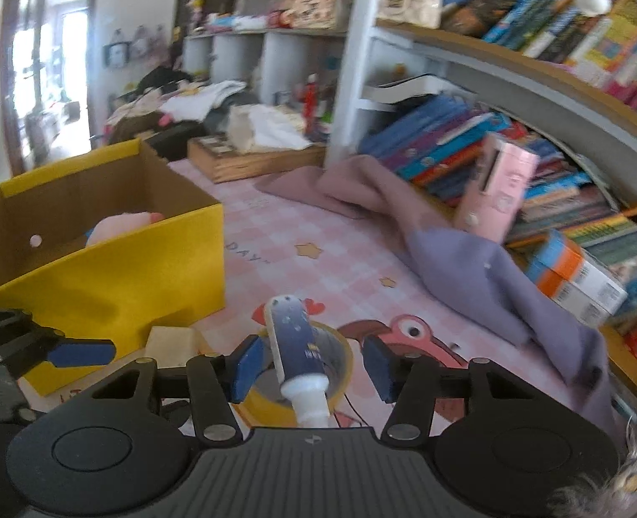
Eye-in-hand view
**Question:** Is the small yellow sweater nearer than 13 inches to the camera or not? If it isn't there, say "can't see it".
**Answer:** can't see it

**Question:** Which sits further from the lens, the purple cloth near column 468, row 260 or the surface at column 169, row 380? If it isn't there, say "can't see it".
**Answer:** the purple cloth near column 468, row 260

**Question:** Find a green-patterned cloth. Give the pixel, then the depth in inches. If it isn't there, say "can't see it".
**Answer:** can't see it

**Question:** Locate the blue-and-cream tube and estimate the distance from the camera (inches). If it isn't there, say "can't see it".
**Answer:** column 296, row 344, 8 inches

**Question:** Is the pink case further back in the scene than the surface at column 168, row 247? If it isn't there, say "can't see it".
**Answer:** yes

